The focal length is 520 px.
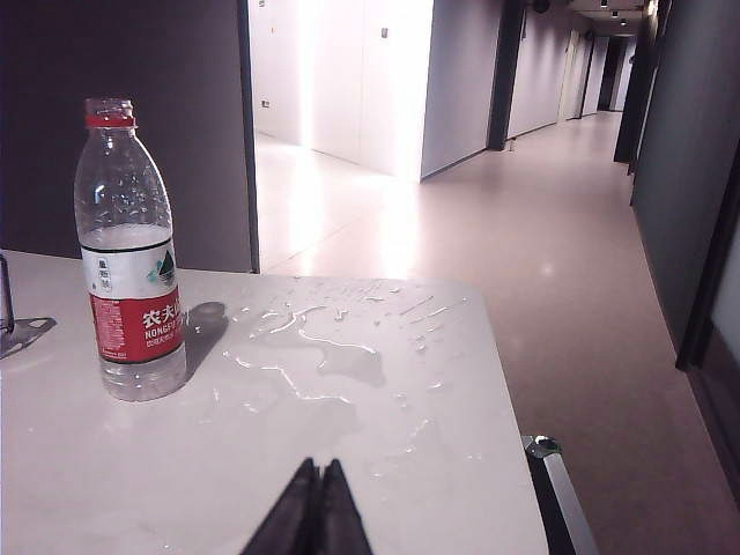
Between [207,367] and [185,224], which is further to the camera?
[185,224]

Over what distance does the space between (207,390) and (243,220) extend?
2.45 m

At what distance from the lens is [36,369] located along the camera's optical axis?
18.01 inches

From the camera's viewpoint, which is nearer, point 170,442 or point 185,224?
point 170,442

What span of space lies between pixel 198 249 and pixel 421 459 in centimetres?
225.9

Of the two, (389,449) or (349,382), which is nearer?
(389,449)

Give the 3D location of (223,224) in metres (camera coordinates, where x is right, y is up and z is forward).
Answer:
(-0.758, 0.253, 2.611)

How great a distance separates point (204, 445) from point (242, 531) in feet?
0.28

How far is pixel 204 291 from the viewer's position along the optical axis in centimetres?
63.4

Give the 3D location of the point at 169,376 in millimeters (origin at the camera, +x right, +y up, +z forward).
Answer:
(-168, -81, 427)

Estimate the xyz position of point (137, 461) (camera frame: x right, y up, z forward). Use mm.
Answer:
(-162, -126, 357)

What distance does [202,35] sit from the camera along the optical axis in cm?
222.4

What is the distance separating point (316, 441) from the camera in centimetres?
38.7

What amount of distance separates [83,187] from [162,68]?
1903mm

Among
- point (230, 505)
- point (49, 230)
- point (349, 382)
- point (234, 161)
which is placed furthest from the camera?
point (234, 161)

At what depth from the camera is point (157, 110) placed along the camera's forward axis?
202.6 centimetres

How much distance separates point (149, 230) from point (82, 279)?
1.120 feet

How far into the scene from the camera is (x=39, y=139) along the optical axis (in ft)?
5.11

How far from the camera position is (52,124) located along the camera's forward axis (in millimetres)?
1591

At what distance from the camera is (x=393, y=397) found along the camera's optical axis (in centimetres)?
44.6

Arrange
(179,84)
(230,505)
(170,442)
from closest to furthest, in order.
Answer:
(230,505), (170,442), (179,84)

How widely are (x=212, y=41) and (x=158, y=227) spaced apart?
2.21m

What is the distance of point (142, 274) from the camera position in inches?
15.13
